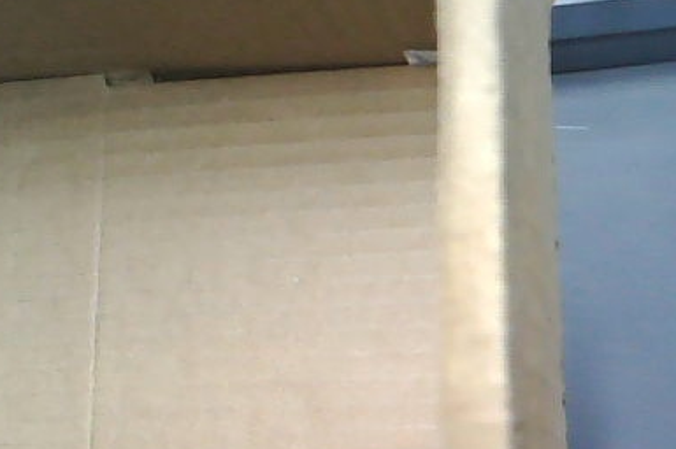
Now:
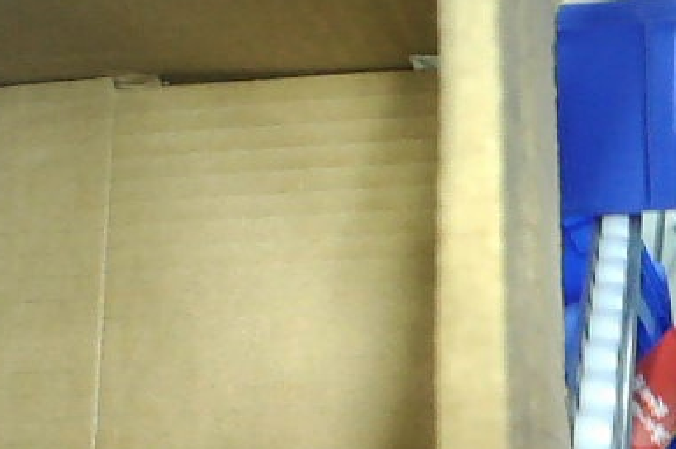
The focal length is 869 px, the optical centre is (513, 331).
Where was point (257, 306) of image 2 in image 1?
[248, 302]
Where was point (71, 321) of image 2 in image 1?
[59, 319]
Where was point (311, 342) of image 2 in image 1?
[303, 339]
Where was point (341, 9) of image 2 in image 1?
[330, 1]
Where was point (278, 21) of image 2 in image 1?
[266, 14]
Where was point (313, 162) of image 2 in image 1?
[304, 156]
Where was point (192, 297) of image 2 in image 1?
[182, 294]
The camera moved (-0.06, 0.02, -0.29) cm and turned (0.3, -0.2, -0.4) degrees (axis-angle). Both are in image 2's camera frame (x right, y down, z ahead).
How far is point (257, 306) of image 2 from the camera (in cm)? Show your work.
Same point in image 1: (248, 302)
Lens distortion: small
With the camera's turn undone = (248, 302) rotated by (-0.3, 0.2, 0.4) degrees = (252, 305)
Shift in x = 252 - 257 = -5 px, too small to triangulate
Depth ~ 28.4 cm
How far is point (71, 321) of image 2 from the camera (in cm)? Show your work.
Same point in image 1: (59, 319)
Lens distortion: small
With the camera's turn undone = (59, 319) rotated by (-0.3, 0.2, 0.4) degrees = (63, 320)
Shift in x = 63 - 71 = -8 px, too small to triangulate
Depth ~ 29.7 cm
